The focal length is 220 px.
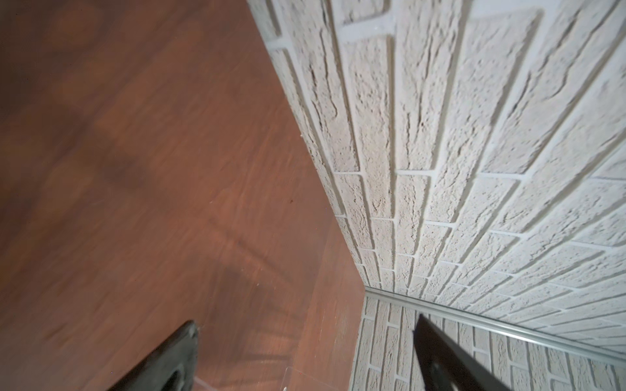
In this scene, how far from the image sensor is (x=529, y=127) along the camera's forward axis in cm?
20.8

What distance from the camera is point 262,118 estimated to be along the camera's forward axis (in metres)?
0.22

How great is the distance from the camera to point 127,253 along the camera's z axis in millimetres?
122

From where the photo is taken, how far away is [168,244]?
5.60 inches

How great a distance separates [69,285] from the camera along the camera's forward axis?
0.10 metres

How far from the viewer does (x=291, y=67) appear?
0.23 m

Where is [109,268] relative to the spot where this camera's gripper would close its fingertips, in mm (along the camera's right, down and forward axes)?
(-105, -17, 20)

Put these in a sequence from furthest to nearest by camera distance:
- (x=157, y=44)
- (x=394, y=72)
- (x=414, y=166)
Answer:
(x=414, y=166), (x=394, y=72), (x=157, y=44)

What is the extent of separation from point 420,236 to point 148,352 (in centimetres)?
45.4

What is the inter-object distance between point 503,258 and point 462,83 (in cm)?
38.3

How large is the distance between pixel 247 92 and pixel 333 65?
8.8 cm

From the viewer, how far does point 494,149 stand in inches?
9.38

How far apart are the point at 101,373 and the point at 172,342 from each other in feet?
0.27

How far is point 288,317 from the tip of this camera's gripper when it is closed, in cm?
23.0

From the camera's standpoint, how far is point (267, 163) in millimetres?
231

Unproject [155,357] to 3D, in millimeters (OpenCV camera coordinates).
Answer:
(-50, 48, 72)

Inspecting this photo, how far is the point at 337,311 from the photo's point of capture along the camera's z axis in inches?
20.91

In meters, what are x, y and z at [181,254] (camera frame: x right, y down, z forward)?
(-0.087, 0.034, 0.151)

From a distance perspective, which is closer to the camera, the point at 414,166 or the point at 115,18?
the point at 115,18

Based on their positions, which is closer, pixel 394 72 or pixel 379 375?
pixel 394 72

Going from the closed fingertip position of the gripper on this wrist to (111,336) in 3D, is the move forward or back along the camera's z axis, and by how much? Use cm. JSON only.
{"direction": "forward", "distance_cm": 2.3}

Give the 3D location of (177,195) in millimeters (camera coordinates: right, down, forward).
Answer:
(-87, -4, 145)

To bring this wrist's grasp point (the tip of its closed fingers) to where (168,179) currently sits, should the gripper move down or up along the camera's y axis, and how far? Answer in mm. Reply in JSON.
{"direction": "up", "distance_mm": 63}

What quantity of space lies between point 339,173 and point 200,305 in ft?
0.83

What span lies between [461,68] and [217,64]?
7.85 inches

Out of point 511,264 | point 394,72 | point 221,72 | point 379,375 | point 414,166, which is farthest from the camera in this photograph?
point 379,375

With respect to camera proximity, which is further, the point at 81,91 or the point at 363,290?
the point at 363,290
